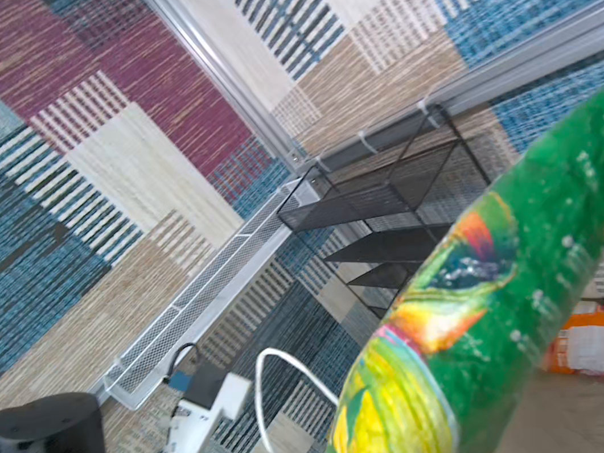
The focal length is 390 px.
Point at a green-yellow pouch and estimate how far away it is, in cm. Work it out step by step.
Pixel: (494, 303)
Opposite edges: (455, 223), (571, 311)
Apparent size = √((571 - 455)² + (311 - 223)²) = 146 px
True size ≈ 3.8 cm
Distance = focal length · true size / apparent size = 390 · 3.8 / 146 = 10.2 cm
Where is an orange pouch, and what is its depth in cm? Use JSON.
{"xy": [594, 348], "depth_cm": 50.7}
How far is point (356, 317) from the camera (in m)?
0.894
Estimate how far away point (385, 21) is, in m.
0.461
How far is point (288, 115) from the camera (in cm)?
71.5
